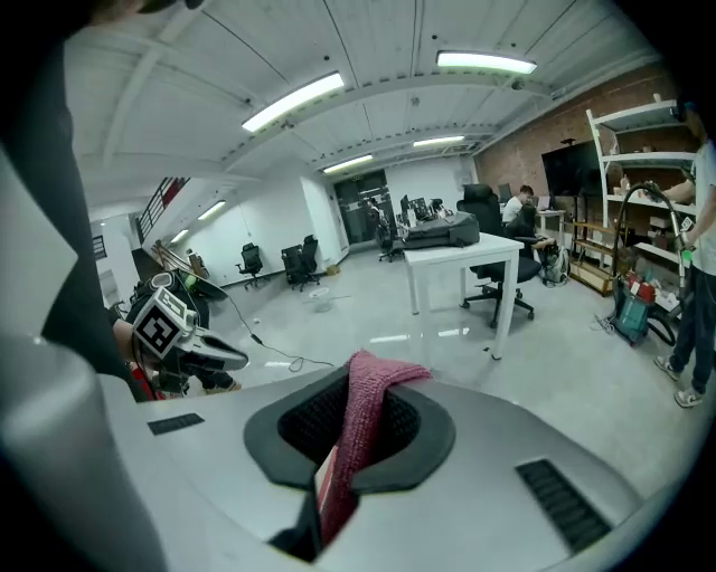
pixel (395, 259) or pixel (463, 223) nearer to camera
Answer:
pixel (463, 223)
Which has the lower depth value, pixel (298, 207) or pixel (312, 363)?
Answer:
pixel (312, 363)
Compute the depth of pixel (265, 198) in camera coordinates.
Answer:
approximately 12 feet
